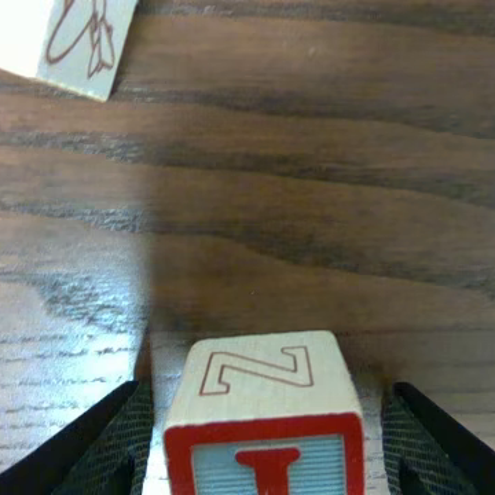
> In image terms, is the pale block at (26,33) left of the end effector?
yes
